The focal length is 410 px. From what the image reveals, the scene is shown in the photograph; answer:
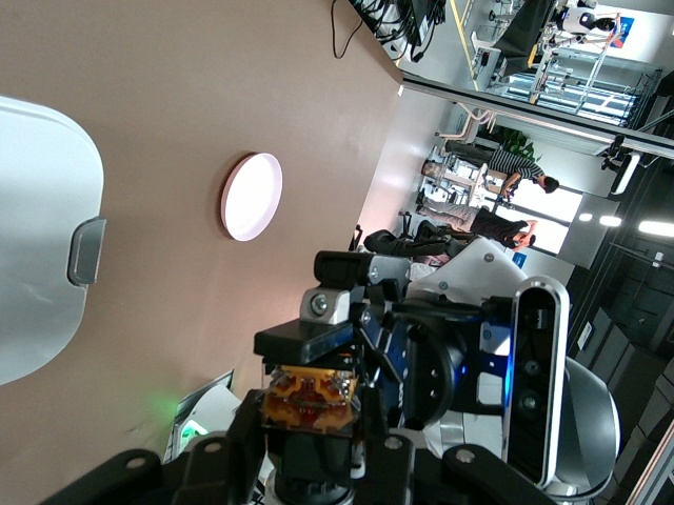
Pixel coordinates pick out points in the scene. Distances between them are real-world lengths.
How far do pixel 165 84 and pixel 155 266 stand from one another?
0.287 meters

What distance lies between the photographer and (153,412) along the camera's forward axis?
32.35 inches

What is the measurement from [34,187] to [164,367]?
22.38 inches

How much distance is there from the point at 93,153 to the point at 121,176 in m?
0.233

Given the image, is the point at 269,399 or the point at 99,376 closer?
the point at 269,399

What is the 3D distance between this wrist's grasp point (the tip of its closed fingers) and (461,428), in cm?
11.9

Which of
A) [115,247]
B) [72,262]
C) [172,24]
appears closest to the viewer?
[72,262]

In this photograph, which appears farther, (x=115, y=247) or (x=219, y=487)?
(x=115, y=247)

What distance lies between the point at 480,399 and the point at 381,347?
78mm

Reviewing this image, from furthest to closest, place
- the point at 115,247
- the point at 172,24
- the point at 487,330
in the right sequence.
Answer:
the point at 115,247
the point at 172,24
the point at 487,330

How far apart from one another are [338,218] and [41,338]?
105.4 cm

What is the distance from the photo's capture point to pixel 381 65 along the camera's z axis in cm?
122.5

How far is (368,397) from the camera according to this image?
150mm

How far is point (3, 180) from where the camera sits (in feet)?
0.959

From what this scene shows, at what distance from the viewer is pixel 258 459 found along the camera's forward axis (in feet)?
0.469

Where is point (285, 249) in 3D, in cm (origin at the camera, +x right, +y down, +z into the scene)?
(-14.5, -1.9, 109.5)

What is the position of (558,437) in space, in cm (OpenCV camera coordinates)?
(12.0, 9.9, 22.3)

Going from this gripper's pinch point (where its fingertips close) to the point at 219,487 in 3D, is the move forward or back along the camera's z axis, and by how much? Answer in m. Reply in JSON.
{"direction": "back", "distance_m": 0.072}

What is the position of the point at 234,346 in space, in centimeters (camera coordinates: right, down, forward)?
(-26.8, 22.7, 103.2)

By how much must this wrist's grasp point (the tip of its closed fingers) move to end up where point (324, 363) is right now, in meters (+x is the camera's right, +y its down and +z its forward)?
(0.004, -0.019, 0.002)

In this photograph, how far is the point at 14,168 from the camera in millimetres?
296

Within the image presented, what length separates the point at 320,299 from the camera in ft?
0.621

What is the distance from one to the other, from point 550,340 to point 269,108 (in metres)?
0.722

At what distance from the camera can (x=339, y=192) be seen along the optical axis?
4.229 feet

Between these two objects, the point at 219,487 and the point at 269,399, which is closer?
the point at 219,487

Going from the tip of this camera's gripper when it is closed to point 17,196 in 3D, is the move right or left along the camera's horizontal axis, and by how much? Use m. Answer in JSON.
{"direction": "left", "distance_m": 0.232}

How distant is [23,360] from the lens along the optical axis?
14.11 inches
